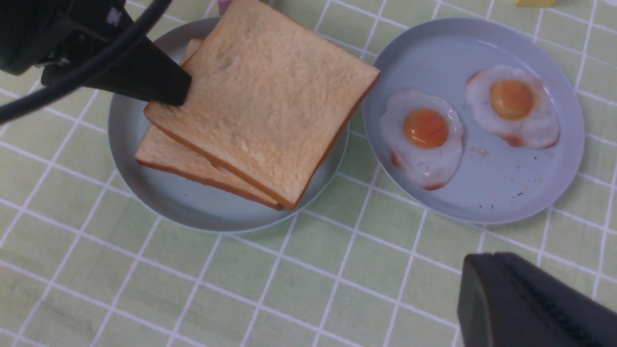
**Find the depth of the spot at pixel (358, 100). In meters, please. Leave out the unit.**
0.306

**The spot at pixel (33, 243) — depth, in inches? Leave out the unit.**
12.7

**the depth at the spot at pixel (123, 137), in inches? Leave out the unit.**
13.6

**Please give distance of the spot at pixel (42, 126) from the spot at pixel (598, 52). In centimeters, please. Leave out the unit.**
49.8

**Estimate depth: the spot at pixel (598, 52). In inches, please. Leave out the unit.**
16.4

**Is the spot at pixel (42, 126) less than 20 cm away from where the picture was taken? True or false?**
false

